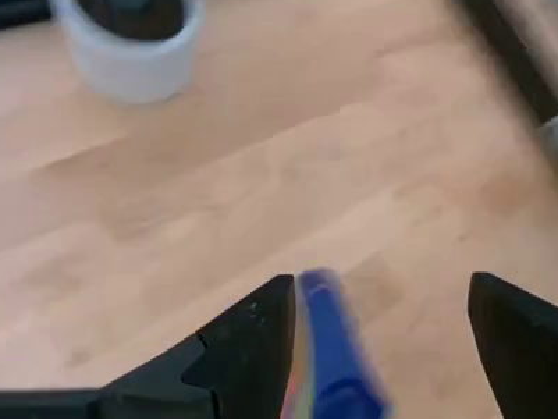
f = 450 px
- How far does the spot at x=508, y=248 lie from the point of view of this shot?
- 471 mm.
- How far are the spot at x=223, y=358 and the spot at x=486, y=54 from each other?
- 602 mm.
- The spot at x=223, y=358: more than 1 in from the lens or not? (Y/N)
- Y.
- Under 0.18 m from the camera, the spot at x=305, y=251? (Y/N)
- N.
